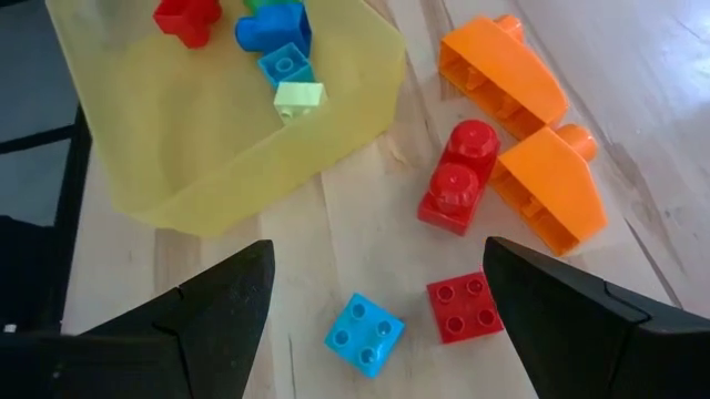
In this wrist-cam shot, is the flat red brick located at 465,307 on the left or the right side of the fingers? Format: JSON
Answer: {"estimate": "right"}
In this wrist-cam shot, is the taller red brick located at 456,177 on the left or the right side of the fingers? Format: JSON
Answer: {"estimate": "right"}
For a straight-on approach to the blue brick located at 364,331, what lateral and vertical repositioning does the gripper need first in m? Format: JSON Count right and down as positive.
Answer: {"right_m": -0.005, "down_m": 0.076}
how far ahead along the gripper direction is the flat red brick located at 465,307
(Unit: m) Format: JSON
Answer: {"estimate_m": 0.059}
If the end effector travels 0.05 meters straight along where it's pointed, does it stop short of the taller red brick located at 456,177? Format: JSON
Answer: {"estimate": true}
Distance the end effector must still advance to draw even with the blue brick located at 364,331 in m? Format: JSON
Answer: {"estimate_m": 0.055}
